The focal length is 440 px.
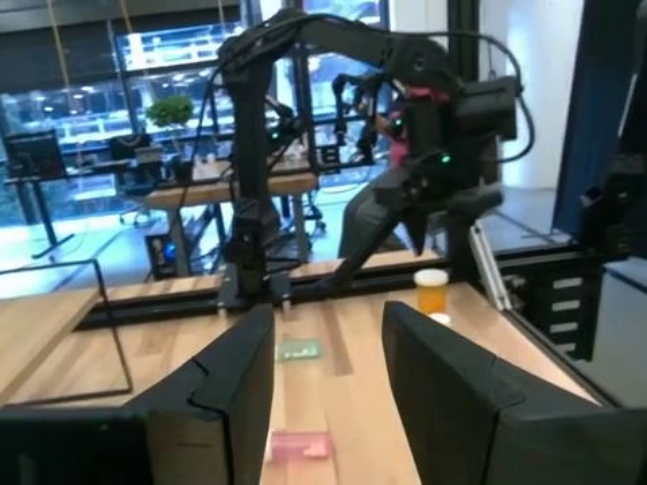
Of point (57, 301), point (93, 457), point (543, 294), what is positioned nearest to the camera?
point (93, 457)

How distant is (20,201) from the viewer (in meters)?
4.018

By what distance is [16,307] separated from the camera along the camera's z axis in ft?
1.468

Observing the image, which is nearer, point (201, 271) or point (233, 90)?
point (233, 90)

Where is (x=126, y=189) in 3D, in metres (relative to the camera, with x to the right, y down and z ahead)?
(-1.924, -0.518, 4.100)

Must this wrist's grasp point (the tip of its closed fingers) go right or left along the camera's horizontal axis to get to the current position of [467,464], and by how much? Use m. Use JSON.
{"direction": "right", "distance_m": 0.021}

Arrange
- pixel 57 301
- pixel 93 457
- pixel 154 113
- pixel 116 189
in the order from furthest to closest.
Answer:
pixel 116 189 > pixel 154 113 > pixel 57 301 > pixel 93 457

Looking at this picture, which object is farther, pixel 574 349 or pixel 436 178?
pixel 574 349

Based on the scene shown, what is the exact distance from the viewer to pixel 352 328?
2.123ft

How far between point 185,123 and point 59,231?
281.6cm

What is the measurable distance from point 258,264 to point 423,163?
312 millimetres

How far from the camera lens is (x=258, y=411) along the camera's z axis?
0.080 m

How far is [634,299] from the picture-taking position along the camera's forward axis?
95.92 inches

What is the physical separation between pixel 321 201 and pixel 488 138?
3.055 m

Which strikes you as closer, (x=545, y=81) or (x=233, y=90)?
(x=233, y=90)

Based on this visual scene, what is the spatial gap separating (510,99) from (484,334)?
0.300 meters

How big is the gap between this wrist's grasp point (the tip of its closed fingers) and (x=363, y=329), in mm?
544

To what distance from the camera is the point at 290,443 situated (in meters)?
0.432

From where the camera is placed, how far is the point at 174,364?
0.586 m

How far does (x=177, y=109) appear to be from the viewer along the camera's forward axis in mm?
2007

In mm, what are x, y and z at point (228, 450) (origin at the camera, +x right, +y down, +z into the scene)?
(-13, 29, 59)

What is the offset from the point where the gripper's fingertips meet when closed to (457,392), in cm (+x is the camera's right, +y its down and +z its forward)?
(2.0, 0.3, -4.0)

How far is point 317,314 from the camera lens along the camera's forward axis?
2.271 ft

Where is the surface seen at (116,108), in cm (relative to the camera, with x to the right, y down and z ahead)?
(-195.0, -126.3, 395.7)

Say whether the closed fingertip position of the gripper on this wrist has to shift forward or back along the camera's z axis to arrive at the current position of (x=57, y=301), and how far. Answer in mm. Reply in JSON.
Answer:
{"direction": "forward", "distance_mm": 350}

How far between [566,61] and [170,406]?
4.180 m

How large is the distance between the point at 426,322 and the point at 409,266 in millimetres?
714
